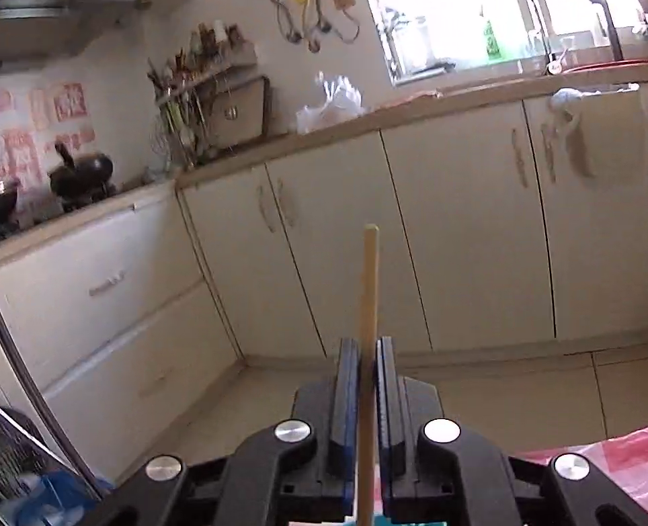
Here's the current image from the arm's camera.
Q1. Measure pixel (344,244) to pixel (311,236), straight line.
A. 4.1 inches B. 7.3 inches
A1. A.

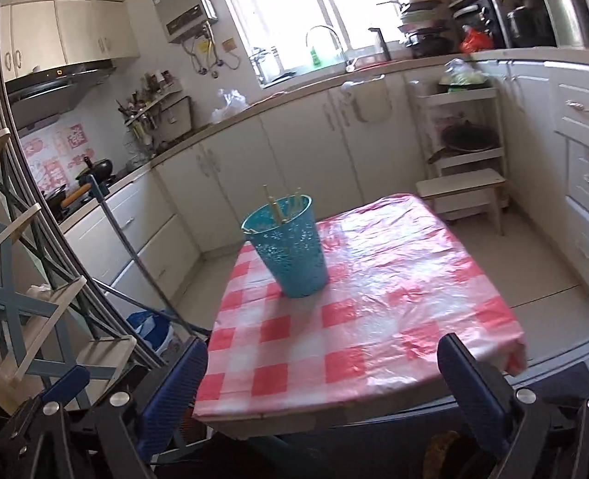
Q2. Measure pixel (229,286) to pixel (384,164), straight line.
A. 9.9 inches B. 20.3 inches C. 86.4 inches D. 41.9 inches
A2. D.

